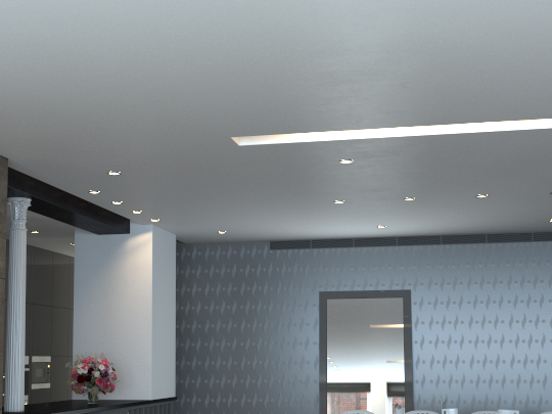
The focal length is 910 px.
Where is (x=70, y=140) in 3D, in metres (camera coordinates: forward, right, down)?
(6.67, -1.51, -0.49)

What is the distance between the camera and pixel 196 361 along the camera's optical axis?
1220 centimetres

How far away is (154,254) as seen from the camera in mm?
10748

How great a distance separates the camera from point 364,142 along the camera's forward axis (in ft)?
22.4

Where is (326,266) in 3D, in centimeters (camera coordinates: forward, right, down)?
(1208, 67, 79)

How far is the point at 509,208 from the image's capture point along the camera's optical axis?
9.79 metres

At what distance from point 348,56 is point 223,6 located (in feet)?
3.11

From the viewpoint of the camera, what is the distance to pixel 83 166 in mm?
7528

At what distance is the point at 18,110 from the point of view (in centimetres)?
588

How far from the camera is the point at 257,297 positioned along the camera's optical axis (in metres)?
12.2

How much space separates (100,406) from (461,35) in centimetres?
586

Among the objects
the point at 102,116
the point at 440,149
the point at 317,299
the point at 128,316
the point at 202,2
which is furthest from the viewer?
the point at 317,299

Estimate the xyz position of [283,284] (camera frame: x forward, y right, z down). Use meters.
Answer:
(12.15, 0.10, 1.05)

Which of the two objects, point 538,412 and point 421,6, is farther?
point 538,412

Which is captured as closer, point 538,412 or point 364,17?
point 364,17

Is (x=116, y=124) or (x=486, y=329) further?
(x=486, y=329)

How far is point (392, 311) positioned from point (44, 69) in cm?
758

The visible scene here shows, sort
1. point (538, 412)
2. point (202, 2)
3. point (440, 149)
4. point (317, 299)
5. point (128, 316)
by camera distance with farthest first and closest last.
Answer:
point (317, 299)
point (538, 412)
point (128, 316)
point (440, 149)
point (202, 2)

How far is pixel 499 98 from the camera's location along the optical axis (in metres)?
5.72

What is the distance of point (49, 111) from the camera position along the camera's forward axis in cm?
591

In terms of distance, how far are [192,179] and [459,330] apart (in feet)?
16.5

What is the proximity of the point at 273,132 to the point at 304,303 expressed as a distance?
19.3ft

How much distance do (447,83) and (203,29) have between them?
1.64 m
